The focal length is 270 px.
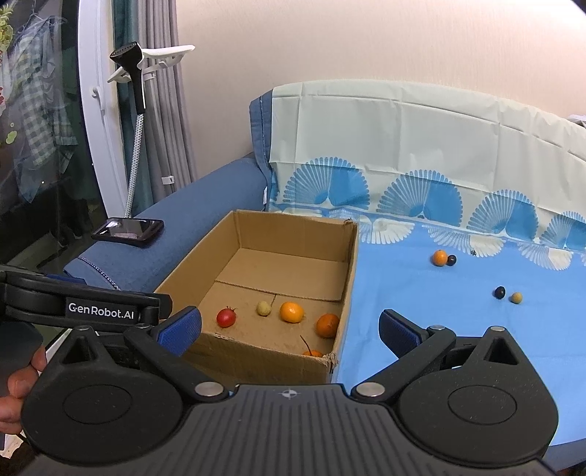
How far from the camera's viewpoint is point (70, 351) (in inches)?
2.52

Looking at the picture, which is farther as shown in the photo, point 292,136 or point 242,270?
point 292,136

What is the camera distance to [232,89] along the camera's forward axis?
97.8 cm

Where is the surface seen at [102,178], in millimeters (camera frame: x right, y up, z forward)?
(-854, 304, 1003)

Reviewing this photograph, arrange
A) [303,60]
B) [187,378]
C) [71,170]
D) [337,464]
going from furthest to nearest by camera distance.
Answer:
[71,170]
[303,60]
[187,378]
[337,464]

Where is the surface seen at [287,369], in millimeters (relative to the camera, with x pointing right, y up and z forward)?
(-4, -150, 306)

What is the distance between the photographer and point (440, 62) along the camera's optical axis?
2.180 ft

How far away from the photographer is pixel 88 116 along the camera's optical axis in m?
0.849

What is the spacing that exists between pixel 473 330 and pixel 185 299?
55.2 cm

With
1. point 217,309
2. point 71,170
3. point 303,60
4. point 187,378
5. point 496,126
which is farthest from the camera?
point 71,170

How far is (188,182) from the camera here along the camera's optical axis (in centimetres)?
118.6

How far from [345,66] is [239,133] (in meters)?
0.517

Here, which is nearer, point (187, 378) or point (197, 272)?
point (187, 378)

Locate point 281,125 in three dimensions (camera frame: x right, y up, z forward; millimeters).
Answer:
(-27, 381, 815)

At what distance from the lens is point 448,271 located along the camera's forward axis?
0.585 meters

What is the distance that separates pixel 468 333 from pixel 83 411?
56.5 centimetres

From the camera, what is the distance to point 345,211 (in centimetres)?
83.8

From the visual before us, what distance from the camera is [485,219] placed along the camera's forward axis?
0.695 meters

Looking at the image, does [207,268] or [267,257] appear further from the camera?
[267,257]

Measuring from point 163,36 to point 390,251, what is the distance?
1.194 metres

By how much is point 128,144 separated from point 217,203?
609 millimetres

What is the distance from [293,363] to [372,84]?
2.533 ft

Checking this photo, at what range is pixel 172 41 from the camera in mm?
864
